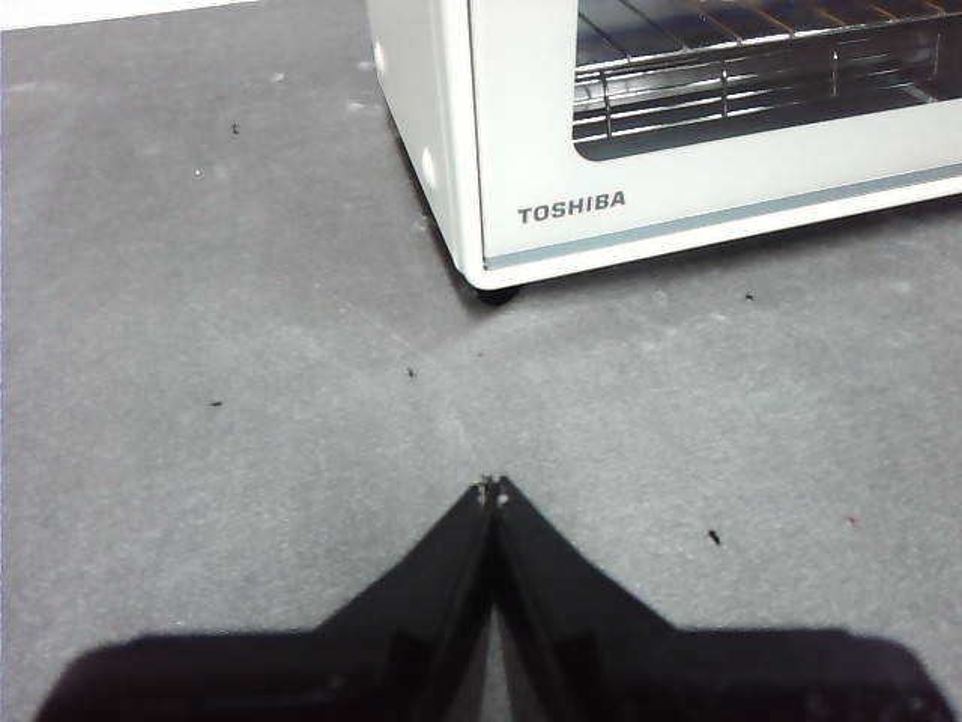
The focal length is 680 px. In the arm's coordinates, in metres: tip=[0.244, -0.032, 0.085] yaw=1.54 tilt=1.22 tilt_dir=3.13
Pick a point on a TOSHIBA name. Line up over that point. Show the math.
TOSHIBA name: at (598, 202)
Where the gripper would land: (511, 707)
Offset right in the picture ≈ 0.036 m
Offset up in the picture ≈ 0.149 m
Picture right, in the arm's axes = (cos(yaw), sin(yaw)) = (cos(1.54), sin(1.54)) = (0.031, 1.000)
Picture up, in the arm's axes = (-sin(yaw), cos(yaw)) = (-1.000, 0.031)
Move = offset right × picture right + offset up × picture up = 0.036 × (0.031, 1.000) + 0.149 × (-1.000, 0.031) = (-0.148, 0.041) m
Target = tip + move = (0.244, -0.032) + (-0.148, 0.041) = (0.096, 0.009) m
Distance to move = √((-0.148)² + 0.041²) = 0.154 m
Lined up to begin with (within 0.02 m)? 0.154 ≥ 0.02, so no
